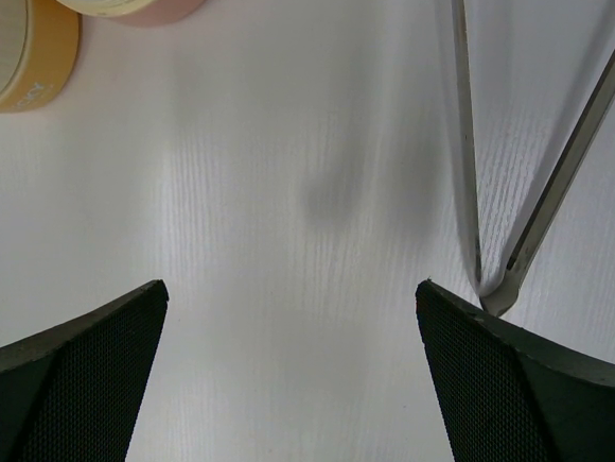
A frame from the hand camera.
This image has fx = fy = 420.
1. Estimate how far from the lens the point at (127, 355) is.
114 mm, roughly.
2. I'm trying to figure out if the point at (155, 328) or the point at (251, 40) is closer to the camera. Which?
The point at (155, 328) is nearer the lens.
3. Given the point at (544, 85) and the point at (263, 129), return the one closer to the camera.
Going with the point at (544, 85).
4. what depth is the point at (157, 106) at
Maybe 256 mm.
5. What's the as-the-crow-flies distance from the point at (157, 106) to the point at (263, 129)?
About 71 mm, straight-line.
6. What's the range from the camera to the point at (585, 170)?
Somewhere near 208 mm.
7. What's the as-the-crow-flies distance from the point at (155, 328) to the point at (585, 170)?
Straight line: 212 mm.
